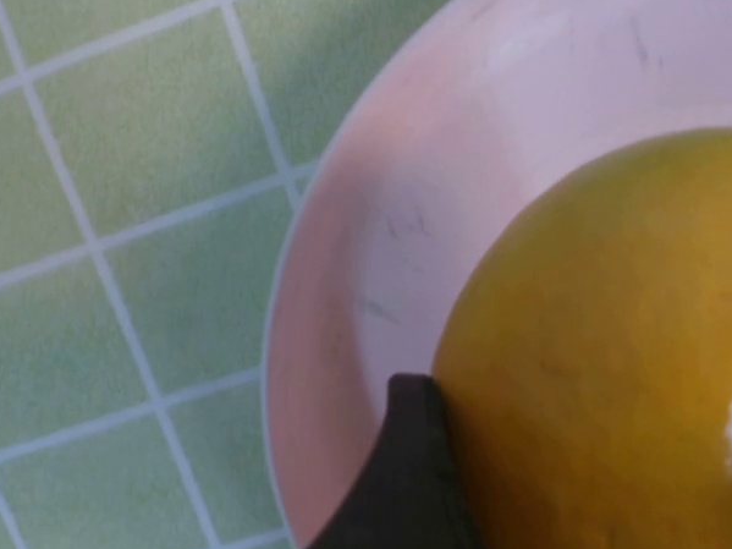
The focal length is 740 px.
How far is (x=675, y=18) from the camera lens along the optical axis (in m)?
0.15

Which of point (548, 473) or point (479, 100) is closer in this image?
point (548, 473)

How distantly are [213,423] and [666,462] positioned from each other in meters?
0.12

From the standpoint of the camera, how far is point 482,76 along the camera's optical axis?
0.505 feet

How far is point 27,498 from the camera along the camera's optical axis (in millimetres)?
185

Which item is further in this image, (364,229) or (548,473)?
(364,229)

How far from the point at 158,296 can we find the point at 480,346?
0.10 metres

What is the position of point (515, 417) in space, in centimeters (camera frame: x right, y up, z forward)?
(1.9, -1.9, 9.6)

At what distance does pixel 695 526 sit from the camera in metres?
0.08

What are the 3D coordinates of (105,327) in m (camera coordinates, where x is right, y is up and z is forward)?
(-0.062, -0.013, 0.176)

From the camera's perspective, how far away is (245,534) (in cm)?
18.2

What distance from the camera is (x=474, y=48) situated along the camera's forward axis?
0.15 m

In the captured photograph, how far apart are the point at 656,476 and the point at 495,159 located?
8.9 cm

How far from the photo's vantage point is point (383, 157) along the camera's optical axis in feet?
0.50

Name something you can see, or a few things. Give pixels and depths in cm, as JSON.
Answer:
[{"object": "pink plate", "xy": [375, 258], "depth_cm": 16.4}]

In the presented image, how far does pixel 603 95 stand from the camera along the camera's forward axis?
15.6 cm

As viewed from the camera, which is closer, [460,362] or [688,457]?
[688,457]
